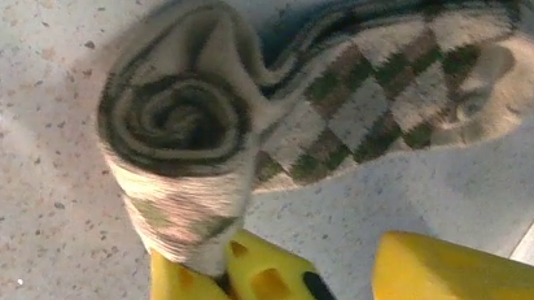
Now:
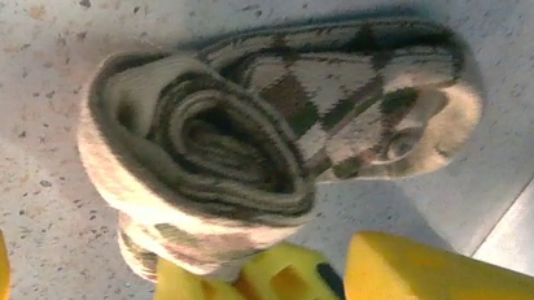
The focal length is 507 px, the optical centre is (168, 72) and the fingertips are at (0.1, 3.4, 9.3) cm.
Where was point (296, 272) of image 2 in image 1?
[278, 275]
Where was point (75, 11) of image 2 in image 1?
[81, 52]
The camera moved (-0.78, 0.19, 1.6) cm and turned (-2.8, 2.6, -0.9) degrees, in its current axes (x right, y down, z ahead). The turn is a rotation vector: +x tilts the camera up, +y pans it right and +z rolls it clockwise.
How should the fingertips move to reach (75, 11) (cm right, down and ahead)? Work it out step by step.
Match in image 1: (81, 52)
Lens distortion: small
With the camera's turn undone = (81, 52) rotated by (2.8, -2.6, 0.9) degrees = (57, 25)
Parallax in x = 57 - 75 = -18 px
Pixels from centre = 57 - 168 = -111 px
Depth = (focal length · move right - pixels from centre · move ahead) / parallax = (507 · (-0.78) - (-111) · 1.6) / (-18) = (-395.46 - (-177.6)) / (-18) = -217.86 / (-18) = 12.1 cm
Right of the camera = (x - centre x) · depth / focal length = (75 - 168) · 12.1 / 507 = -2.2 cm
Down from the camera = (y - centre y) · depth / focal length = (11 - 72) · 12.1 / 507 = -1.5 cm
Offset = (right, down, depth) - fingertips = (-2.2, -1.5, 12.1) - (0.1, 3.4, 9.3) = (-2.3, -4.9, 2.8) cm
Between the fingers? no
